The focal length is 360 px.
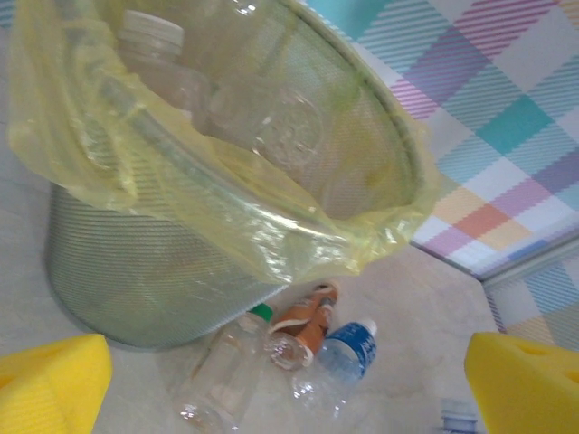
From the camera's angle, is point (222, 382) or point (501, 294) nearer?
point (222, 382)

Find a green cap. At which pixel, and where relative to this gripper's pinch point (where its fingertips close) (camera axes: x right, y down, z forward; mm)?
[262,312], offset (-25, 73, 314)

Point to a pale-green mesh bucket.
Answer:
(118, 262)

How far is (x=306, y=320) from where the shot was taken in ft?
1.37

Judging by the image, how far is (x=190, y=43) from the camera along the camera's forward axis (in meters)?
0.31

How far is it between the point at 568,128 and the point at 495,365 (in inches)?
26.68

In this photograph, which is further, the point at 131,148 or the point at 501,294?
the point at 501,294

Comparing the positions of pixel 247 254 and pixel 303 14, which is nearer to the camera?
pixel 247 254

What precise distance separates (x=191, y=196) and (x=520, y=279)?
0.97m

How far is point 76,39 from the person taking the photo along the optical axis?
0.14 meters

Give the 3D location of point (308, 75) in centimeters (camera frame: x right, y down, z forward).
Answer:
(2.4, -14.2, 35.2)

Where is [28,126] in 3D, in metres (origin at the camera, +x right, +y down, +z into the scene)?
(-0.125, -0.045, 0.172)

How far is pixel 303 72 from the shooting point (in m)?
0.35

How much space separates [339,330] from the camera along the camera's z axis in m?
0.46

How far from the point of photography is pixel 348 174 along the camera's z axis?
34.1cm

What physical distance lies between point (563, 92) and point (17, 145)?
0.68 metres

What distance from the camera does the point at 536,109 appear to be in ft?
1.82

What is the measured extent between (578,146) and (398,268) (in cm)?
37.3

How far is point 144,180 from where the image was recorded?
154 millimetres
